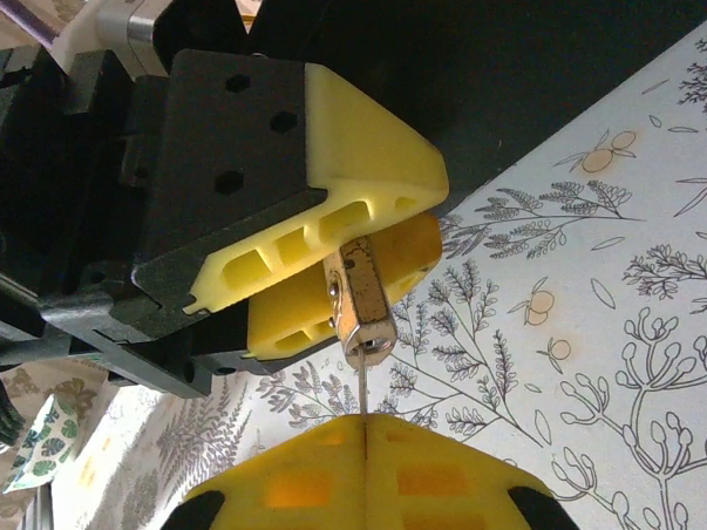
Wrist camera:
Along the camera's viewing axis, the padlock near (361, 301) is 9.9 centimetres out.
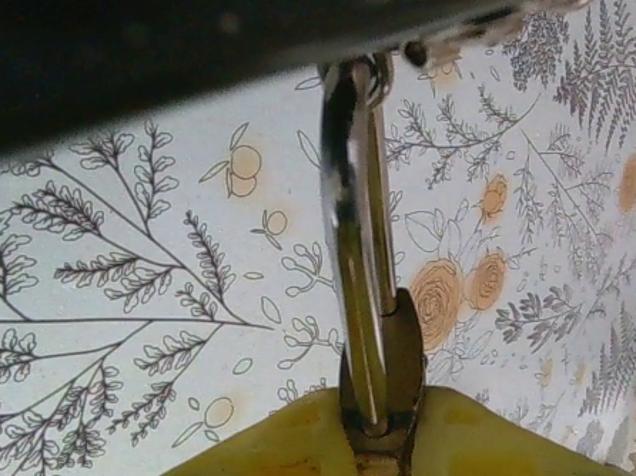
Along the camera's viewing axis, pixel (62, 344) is 12.7 centimetres out.
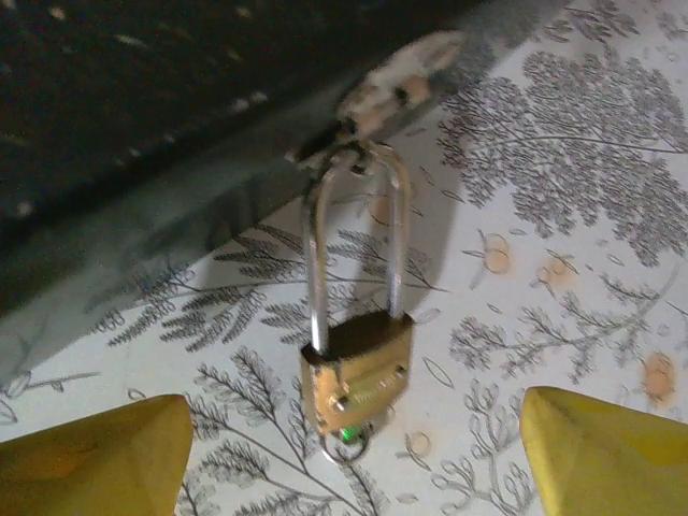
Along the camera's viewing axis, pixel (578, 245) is 17.2 centimetres out.
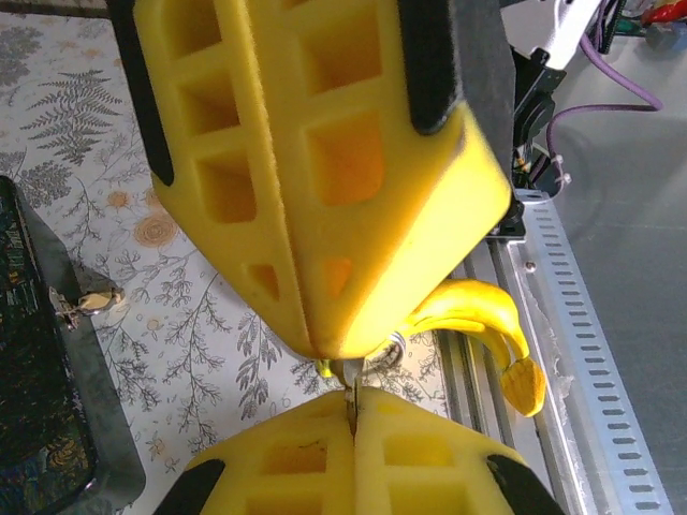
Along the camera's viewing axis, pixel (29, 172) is 41.6 centimetres out.
